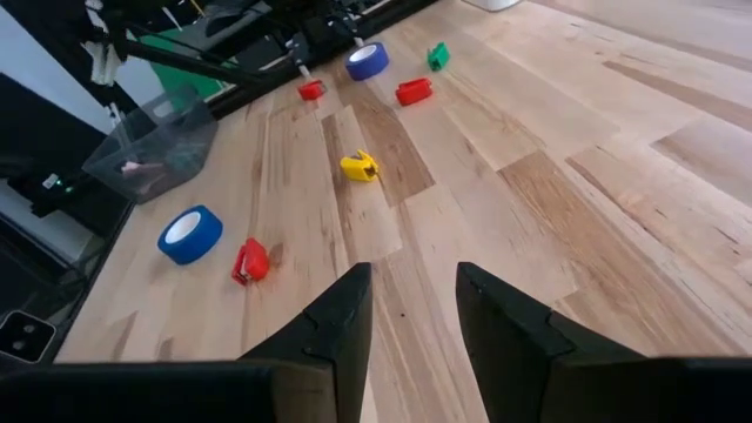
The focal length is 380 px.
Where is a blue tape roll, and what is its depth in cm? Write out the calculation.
Pixel: (192, 234)
Edges: (169, 257), (212, 213)
Apparent size = √((212 - 169)² + (257 - 213)²) = 62 px
Actual size ≈ 5.9 cm
Distance from the camera = focal length × actual size / apparent size = 380 × 5.9 / 62 = 36.2 cm
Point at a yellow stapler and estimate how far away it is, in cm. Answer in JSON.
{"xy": [358, 165], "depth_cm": 35.2}
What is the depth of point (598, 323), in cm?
18.7
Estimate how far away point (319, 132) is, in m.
0.48
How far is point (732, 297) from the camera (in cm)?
17.1
